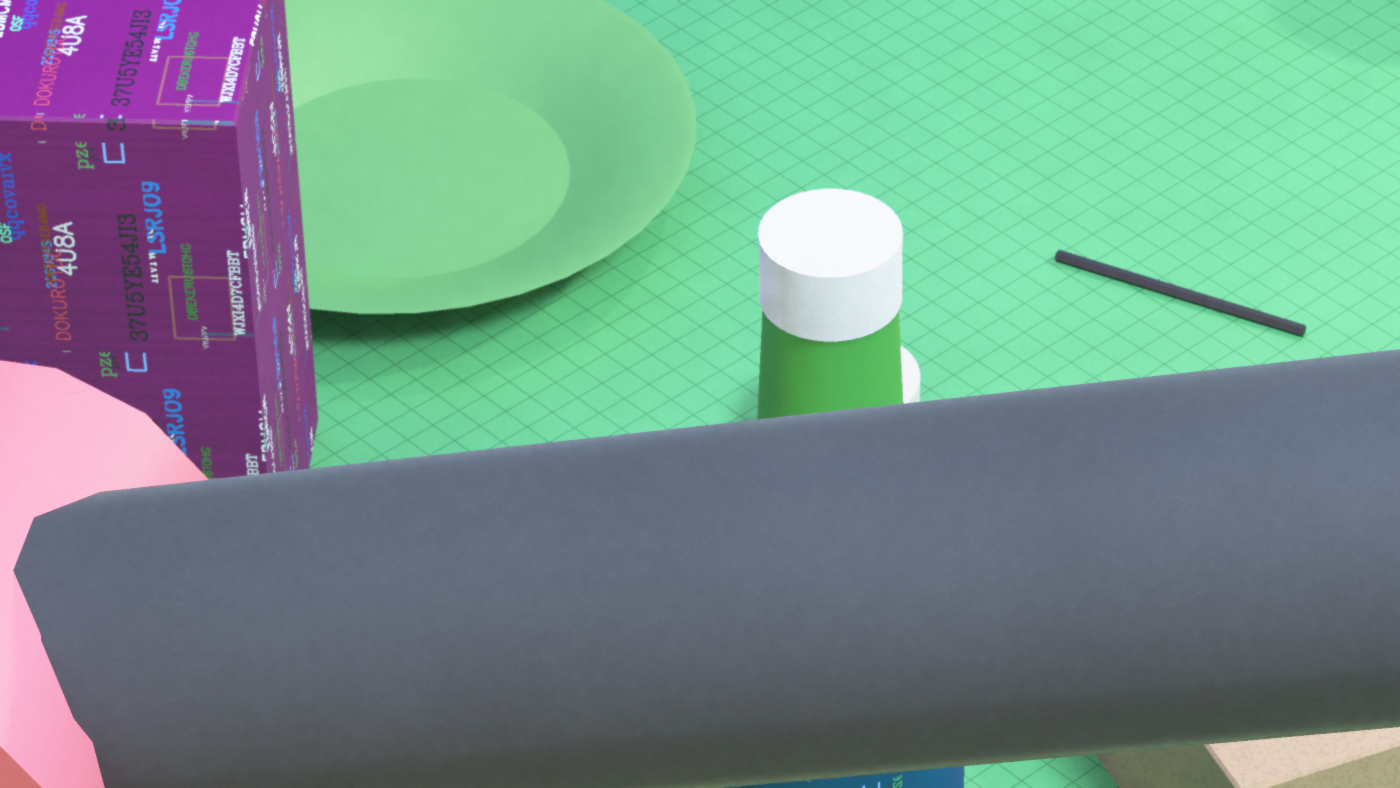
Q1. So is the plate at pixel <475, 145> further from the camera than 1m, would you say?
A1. yes

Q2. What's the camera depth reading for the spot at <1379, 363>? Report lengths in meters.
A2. 0.81m

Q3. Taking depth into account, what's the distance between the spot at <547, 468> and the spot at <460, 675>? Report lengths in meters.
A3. 0.04m

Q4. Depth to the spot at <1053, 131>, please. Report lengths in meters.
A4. 1.53m

